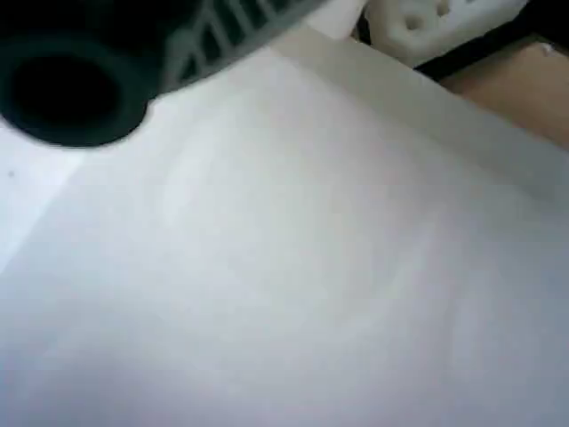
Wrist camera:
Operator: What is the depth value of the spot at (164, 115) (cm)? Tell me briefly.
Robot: 18.7 cm from the camera.
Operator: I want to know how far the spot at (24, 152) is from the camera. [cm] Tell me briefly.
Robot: The depth is 19.0 cm.
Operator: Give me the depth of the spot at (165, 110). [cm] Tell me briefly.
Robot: The camera is 18.6 cm from the spot at (165, 110).
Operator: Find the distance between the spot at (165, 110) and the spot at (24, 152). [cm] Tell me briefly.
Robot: I'd say 7.0 cm.
